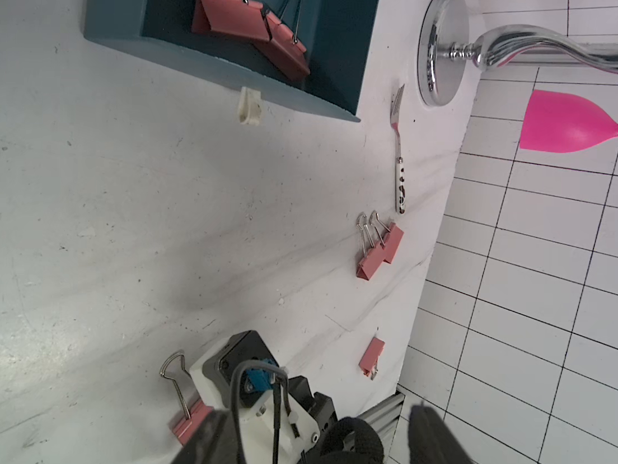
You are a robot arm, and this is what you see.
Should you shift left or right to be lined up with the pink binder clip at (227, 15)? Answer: Left.
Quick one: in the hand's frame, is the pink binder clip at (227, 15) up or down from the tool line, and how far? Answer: Up 3.3 inches.
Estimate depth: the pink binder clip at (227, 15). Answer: About 9.6 inches.
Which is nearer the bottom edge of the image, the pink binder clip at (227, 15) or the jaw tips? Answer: The jaw tips.
